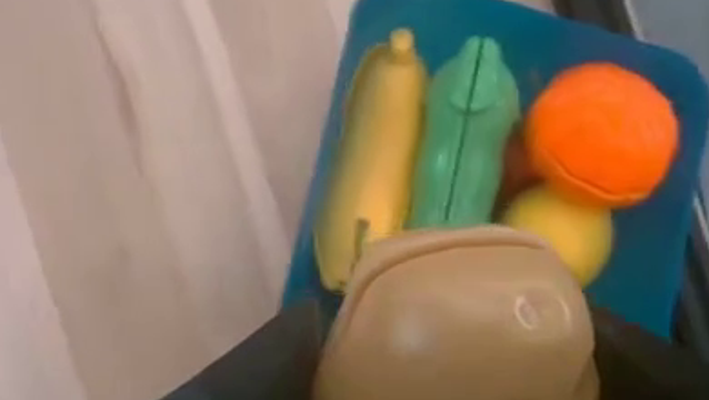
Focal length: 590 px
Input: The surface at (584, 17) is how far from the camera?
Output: The depth is 26.2 cm.
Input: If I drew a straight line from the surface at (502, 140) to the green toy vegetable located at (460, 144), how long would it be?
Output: 1.5 cm or so.
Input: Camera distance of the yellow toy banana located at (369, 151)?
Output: The depth is 20.2 cm.
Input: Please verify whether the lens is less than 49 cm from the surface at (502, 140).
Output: yes
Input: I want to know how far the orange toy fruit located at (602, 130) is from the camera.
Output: About 19.4 cm.
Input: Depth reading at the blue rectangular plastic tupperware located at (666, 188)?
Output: It's about 20.2 cm away.
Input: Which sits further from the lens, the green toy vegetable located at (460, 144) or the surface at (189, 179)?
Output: The surface at (189, 179) lies farther out.
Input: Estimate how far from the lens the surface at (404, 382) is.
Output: Estimated at 7.9 cm.
